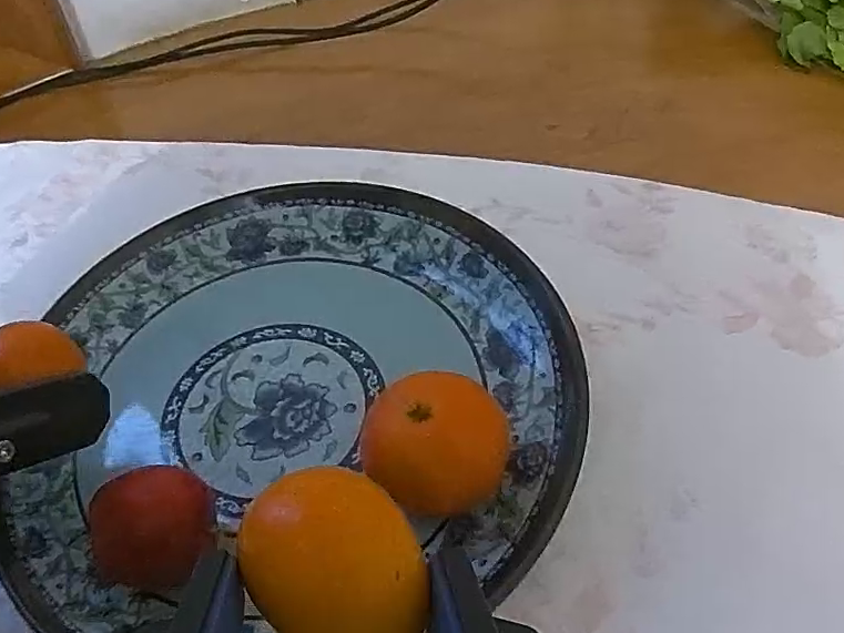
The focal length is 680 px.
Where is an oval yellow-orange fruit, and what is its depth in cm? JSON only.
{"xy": [333, 567], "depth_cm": 10.8}
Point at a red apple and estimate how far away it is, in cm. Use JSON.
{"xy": [148, 517], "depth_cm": 15.1}
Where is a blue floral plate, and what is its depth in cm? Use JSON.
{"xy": [246, 332], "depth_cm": 21.8}
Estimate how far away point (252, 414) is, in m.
0.199
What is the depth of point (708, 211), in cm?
22.8
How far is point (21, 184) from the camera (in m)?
0.329
